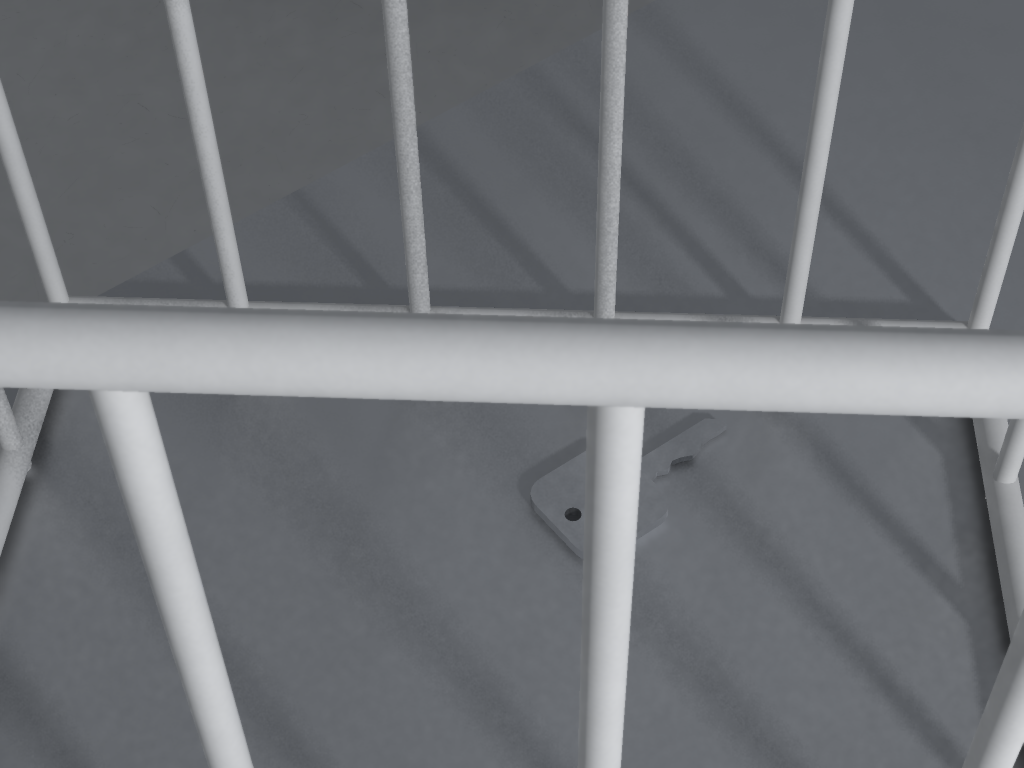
pixel 606,588 depth ... 17.2 centimeters.
distance camera to pixel 0,102 ... 37.7 centimeters.
pixel 1008,515 / pixel 531,92 distance ... 20.0 centimeters.
pixel 935,348 z-depth ... 14.5 centimeters.
distance between pixel 0,102 and pixel 606,588 ... 25.6 centimeters.
how much farther pixel 531,92 is than pixel 1008,515 ... 12.0 centimeters.
